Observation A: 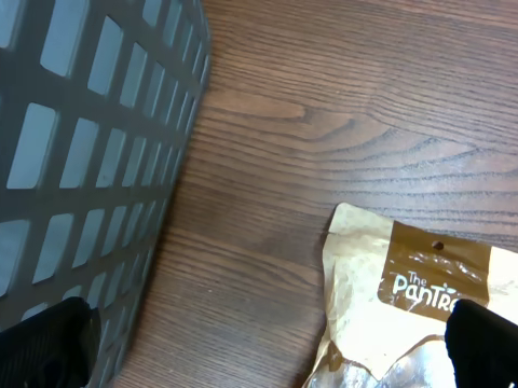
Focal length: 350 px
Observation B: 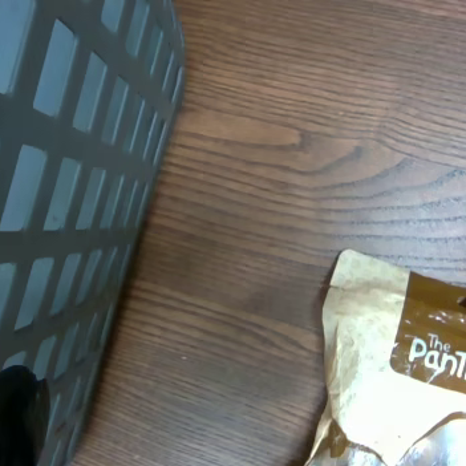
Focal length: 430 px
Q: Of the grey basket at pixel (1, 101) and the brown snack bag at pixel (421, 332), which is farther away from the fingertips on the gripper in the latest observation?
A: brown snack bag
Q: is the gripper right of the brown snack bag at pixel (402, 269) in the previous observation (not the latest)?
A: nope
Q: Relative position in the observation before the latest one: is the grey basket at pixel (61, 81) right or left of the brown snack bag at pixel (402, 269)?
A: left
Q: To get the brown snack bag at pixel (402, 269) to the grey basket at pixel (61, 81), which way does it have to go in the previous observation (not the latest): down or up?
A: up
